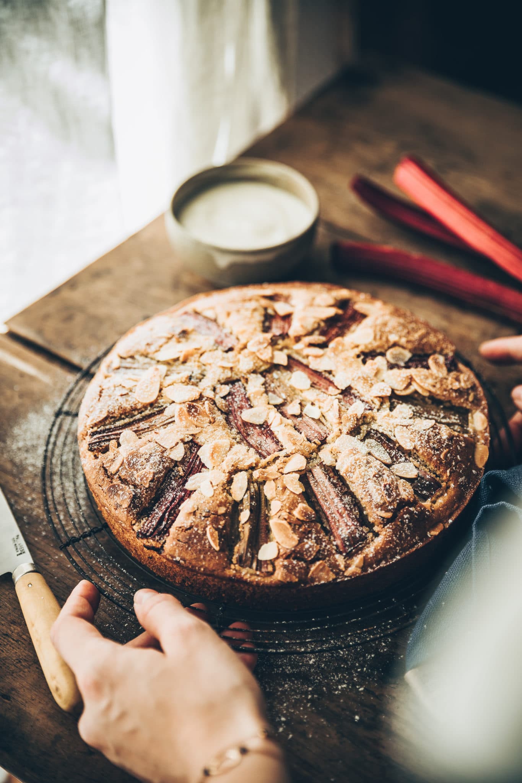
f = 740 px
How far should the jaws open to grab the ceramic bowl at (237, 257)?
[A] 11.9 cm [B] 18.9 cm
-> [A]
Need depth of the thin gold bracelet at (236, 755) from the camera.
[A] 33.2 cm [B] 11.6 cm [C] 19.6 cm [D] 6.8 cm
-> [A]
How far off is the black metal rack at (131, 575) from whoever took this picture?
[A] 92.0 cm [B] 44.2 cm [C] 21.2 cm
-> [B]
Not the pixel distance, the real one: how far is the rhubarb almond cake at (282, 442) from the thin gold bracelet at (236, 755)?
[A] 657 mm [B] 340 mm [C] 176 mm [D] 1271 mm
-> [C]
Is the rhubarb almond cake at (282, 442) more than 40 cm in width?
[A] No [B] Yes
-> [A]
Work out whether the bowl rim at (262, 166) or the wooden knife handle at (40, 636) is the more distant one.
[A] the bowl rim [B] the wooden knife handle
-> [A]
